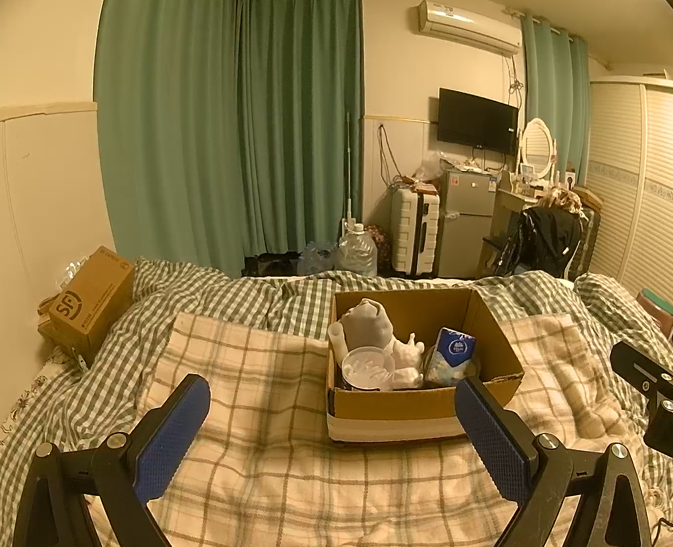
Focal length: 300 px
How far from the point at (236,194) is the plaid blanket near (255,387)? 1910 mm.
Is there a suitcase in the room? Yes, there is a suitcase in the room.
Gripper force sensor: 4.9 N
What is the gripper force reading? The gripper force reading is 4.9 N.
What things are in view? Bed, cardboard boxes, curtains, suitcase, television, air conditioner, small fridge, mirror, plastic bottle.
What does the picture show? An open cardboard box holding several items sits on a bed in a bedroom, with gripper jaws in the foreground.
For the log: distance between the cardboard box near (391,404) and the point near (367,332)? 129 mm.
